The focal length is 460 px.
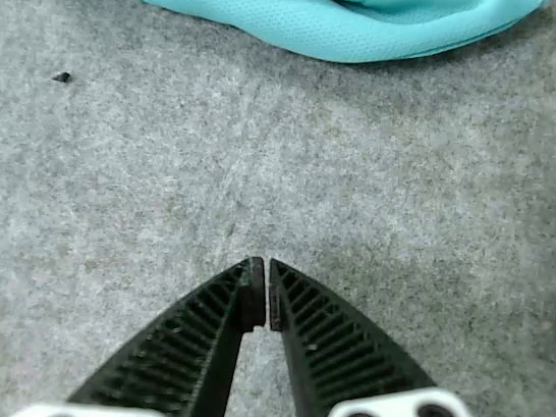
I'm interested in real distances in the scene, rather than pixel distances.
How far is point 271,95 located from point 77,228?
3.15 inches

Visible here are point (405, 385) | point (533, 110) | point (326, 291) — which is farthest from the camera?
point (533, 110)

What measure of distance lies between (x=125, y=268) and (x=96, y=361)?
0.031m

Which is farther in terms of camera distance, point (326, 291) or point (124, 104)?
point (124, 104)

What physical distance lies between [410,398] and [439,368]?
0.063m

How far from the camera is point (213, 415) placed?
0.089 metres

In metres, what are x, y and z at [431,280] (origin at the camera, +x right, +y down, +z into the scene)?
(0.044, 0.021, 0.134)

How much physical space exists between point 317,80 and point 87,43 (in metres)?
0.088

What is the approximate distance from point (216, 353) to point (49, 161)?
0.111 meters

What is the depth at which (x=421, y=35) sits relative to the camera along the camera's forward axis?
0.134 m

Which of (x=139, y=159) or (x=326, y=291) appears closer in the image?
(x=326, y=291)

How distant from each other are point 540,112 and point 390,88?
0.142 ft

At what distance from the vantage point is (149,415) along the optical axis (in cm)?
7.2

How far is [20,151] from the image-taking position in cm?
16.9

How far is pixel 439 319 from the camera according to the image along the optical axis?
0.132m

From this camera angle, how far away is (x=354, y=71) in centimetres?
14.8

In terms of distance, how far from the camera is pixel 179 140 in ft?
0.515

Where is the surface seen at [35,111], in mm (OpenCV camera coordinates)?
(-89, -36, 170)

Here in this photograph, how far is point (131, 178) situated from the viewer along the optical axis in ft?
0.520

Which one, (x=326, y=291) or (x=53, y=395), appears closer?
(x=326, y=291)

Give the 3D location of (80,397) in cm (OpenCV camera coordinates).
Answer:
(-3.4, 3.2, 8.0)

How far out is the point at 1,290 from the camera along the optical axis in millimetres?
163

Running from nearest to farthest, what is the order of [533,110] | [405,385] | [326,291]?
1. [405,385]
2. [326,291]
3. [533,110]
